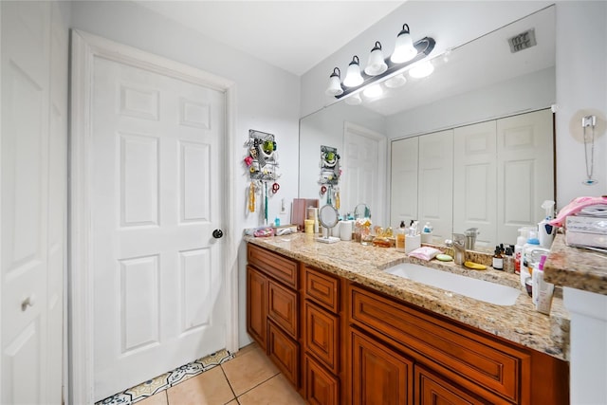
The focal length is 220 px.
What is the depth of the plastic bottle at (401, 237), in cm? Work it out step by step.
Edges: (402, 220), (399, 249)
Actual size ≈ 17.8 cm
Apparent size = √((402 − 399)² + (249 − 220)²) = 29 px
Distance from the camera = focal length × actual size ÷ apparent size = 220 × 17.8 ÷ 29 = 135.0 cm
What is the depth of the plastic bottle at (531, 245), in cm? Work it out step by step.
Edges: (535, 231), (520, 284)
Actual size ≈ 21.0 cm
Apparent size = √((535 − 520)² + (284 − 231)²) = 55 px
Distance from the camera = focal length × actual size ÷ apparent size = 220 × 21.0 ÷ 55 = 84.0 cm
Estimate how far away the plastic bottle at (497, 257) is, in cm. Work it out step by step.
Edges: (498, 245), (497, 270)
Actual size ≈ 11.0 cm
Apparent size = √((498 − 497)² + (270 − 245)²) = 25 px
Distance from the camera = focal length × actual size ÷ apparent size = 220 × 11.0 ÷ 25 = 96.8 cm
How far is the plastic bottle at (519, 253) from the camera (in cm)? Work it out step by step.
Edges: (524, 226), (515, 273)
Actual size ≈ 19.8 cm
Apparent size = √((524 − 515)² + (273 − 226)²) = 48 px
Distance from the camera = focal length × actual size ÷ apparent size = 220 × 19.8 ÷ 48 = 90.8 cm
